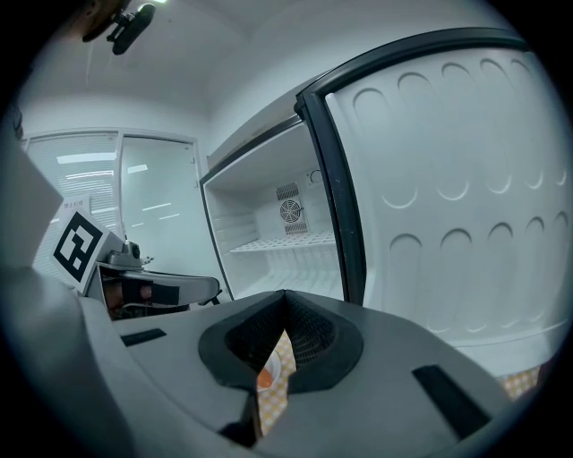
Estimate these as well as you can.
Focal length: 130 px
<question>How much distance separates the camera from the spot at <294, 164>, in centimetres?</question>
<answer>~39 cm</answer>
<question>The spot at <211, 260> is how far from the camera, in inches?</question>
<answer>~62 in</answer>
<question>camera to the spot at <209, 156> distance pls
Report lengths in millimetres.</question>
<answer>~1634 mm</answer>
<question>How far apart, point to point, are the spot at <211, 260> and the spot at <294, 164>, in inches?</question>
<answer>~65 in</answer>
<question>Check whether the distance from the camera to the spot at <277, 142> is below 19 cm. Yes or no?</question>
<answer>No</answer>
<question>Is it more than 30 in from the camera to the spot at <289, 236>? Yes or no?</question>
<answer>No</answer>
